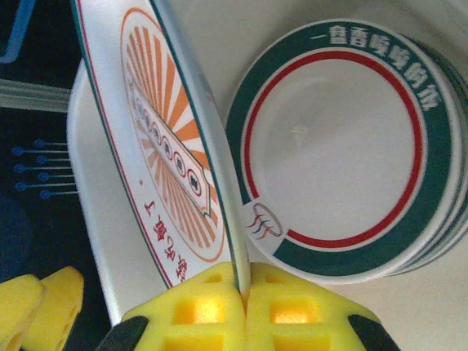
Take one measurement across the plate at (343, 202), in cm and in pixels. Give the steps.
Actual size ≈ 17.2 cm
Opposite edges: (321, 21), (374, 277)
Size in pixels = √((374 - 321)² + (277 - 21)²) = 261 px
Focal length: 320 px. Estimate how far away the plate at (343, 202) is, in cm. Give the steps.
Distance = focal length · actual size / size in pixels = 320 · 17.2 / 261 = 21.1 cm
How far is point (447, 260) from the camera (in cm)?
21.7
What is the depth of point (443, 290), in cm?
21.9
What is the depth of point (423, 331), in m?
0.228
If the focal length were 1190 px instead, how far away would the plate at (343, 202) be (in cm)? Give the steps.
Distance = focal length · actual size / size in pixels = 1190 · 17.2 / 261 = 78.4 cm
